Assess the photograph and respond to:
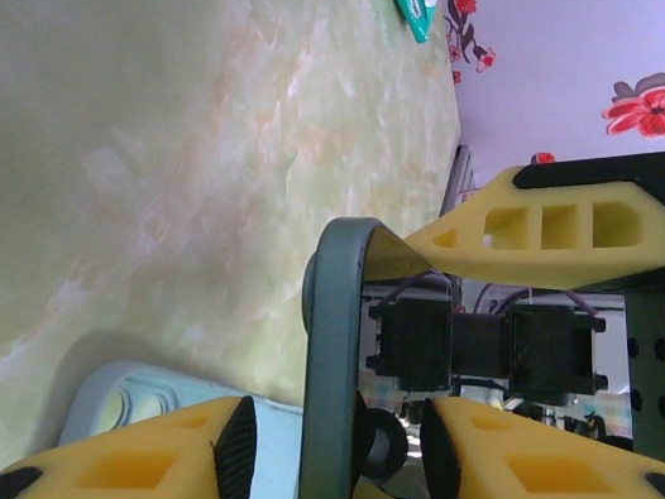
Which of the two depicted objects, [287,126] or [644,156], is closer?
[644,156]

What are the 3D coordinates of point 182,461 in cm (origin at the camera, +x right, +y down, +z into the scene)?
(-2.0, 2.8, 6.6)

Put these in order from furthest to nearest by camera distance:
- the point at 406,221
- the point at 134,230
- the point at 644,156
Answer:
the point at 406,221 > the point at 134,230 > the point at 644,156

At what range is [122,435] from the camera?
0.073 m

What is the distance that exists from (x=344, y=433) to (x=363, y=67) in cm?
29.9

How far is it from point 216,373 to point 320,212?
0.113m

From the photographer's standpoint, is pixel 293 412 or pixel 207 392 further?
pixel 293 412

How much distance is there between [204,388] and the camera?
7.03 inches

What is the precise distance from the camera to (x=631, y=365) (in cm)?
15.3

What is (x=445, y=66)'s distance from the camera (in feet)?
1.872

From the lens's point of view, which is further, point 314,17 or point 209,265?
point 314,17

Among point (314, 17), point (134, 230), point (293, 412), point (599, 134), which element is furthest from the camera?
point (599, 134)

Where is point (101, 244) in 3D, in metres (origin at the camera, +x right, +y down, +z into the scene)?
(-0.067, -0.002, 0.145)

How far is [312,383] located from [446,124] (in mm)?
543

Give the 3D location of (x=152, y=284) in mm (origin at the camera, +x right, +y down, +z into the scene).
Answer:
(-59, 11, 163)

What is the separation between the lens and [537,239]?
0.120 m

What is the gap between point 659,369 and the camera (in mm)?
139

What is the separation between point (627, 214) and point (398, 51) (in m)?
0.334

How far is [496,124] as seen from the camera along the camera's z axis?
674 millimetres

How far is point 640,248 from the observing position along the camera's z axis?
11.0 centimetres

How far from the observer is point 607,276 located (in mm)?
120

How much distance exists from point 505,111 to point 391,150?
13.48 inches
